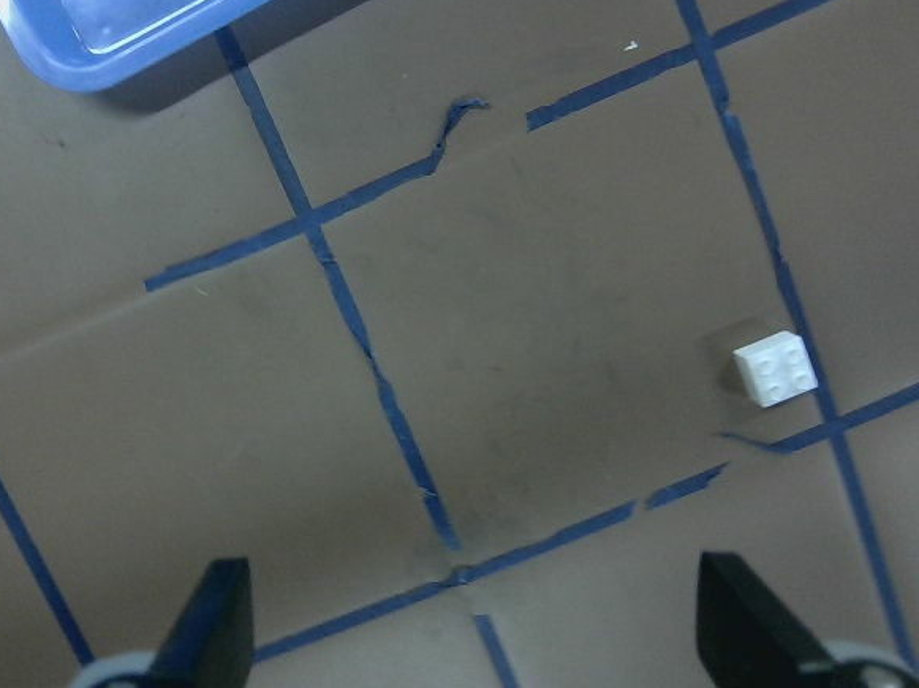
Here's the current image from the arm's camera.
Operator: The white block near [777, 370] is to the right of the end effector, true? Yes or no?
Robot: Yes
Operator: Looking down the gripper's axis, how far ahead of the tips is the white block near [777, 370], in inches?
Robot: 9.9 inches
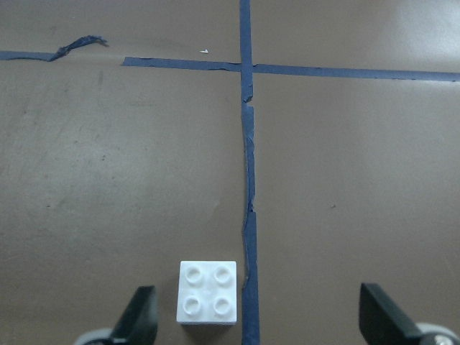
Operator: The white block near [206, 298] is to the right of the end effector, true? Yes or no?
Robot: No
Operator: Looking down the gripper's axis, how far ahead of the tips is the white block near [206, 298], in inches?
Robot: 0.6 inches
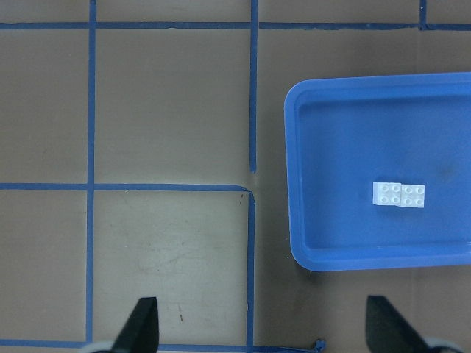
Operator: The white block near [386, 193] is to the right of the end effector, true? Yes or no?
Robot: Yes
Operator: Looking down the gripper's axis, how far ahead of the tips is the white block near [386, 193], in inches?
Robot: 12.8 inches
